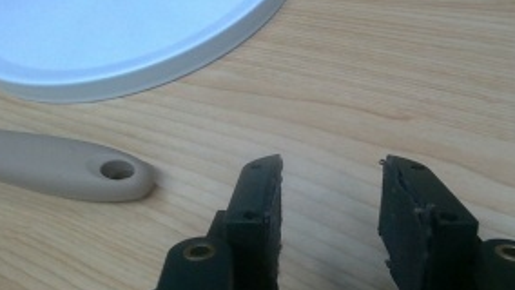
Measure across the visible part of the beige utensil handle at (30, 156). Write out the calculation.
Real span ≈ 2.0 cm
Opposite edges: (25, 185), (35, 135)
Span in the image = √((35 - 25)² + (185 - 135)²) = 51 px
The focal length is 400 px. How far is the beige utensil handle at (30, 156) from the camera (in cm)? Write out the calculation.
Depth = focal length · real span / span in the image = 400 · 2.0 / 51 = 15.7 cm
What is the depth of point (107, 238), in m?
0.149
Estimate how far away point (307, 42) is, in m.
0.196
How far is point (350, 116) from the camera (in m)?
0.166
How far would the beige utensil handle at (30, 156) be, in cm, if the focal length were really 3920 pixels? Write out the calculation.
Depth = focal length · real span / span in the image = 3920 · 2.0 / 51 = 153.7 cm
